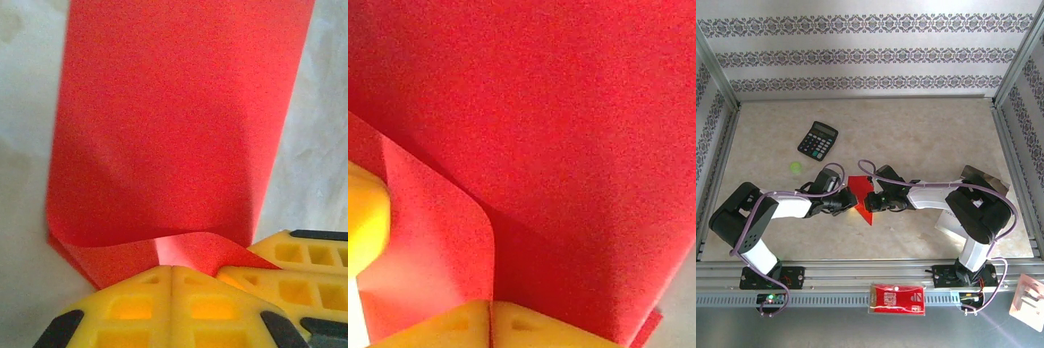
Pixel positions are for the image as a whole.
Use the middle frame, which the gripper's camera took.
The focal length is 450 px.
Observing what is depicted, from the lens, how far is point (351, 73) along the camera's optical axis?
0.107 metres

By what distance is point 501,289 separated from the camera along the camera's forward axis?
9.4 centimetres

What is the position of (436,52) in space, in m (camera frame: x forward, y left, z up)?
(0.095, 0.019, 0.026)

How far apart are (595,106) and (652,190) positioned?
18 mm

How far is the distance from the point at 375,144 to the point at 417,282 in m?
0.034

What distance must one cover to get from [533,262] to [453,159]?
0.028 metres

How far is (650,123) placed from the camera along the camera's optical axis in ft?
0.253

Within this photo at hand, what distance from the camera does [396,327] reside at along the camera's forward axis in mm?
108

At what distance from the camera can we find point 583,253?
0.278ft

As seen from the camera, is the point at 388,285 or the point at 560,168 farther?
the point at 388,285

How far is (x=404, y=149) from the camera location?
0.331 ft

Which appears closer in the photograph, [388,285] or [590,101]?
[590,101]

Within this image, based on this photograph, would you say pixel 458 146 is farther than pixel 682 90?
Yes

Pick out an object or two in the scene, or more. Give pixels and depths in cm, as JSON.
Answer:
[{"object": "paper", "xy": [577, 73], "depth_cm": 8.2}]

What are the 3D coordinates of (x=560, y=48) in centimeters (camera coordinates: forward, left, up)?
(8.3, -0.7, 2.3)

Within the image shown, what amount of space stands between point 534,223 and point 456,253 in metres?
0.020

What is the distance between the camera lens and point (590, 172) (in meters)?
0.083

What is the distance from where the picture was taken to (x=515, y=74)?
0.087 m
